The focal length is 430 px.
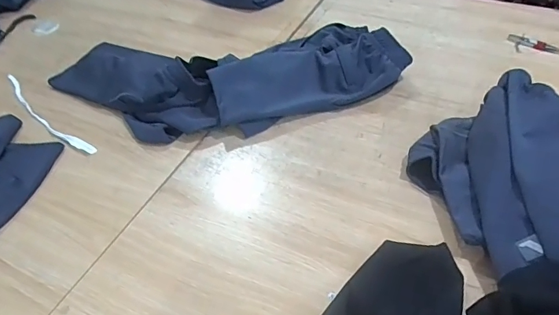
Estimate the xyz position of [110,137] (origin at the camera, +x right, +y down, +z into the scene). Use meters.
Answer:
(-0.300, -0.035, 0.754)

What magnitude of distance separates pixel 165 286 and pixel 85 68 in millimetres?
553

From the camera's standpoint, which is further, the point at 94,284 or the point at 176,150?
the point at 176,150

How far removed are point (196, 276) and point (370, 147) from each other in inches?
13.52

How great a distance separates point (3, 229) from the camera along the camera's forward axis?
0.632 meters

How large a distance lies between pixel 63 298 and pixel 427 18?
911 millimetres

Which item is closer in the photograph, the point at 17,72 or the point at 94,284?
the point at 94,284

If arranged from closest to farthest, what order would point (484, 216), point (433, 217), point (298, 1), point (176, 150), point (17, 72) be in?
point (484, 216)
point (433, 217)
point (176, 150)
point (17, 72)
point (298, 1)

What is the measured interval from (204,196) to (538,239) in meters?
0.451

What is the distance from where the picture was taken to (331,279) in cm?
54.9

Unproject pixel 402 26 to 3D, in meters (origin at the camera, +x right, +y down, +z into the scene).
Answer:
(0.283, -0.301, 0.978)

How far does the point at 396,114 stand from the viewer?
76.3 cm

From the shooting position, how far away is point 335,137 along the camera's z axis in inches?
28.61

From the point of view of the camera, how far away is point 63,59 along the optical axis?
0.932 meters

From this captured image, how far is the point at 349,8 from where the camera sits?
103.1cm

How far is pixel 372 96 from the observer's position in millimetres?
796

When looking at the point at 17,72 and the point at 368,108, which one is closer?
the point at 368,108

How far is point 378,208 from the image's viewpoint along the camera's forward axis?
2.039ft

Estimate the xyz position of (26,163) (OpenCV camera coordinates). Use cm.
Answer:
(-42.2, 1.0, 71.0)

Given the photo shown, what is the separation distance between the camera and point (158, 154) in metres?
0.720

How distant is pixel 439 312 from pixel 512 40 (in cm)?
67.2

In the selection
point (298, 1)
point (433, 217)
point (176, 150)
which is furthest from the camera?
point (298, 1)

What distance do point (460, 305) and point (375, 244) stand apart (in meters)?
0.124
